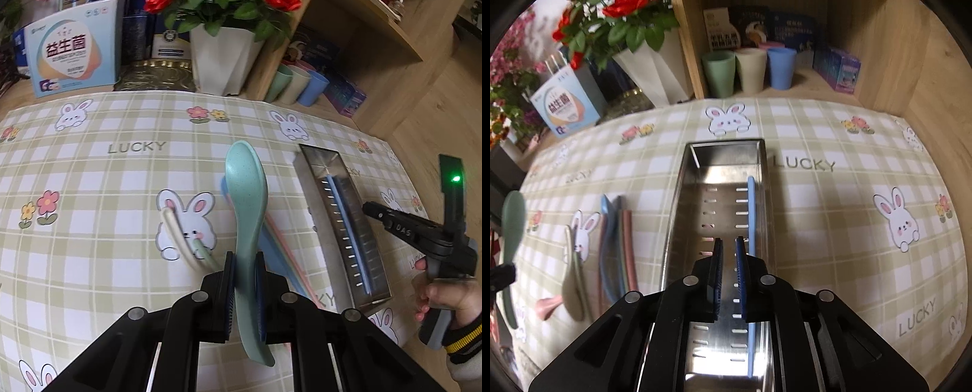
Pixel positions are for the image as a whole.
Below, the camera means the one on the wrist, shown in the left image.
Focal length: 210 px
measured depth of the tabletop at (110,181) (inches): 9.6
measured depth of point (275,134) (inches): 15.6
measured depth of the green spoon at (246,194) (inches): 5.1
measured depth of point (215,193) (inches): 11.1
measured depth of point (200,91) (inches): 17.9
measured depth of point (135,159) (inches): 10.8
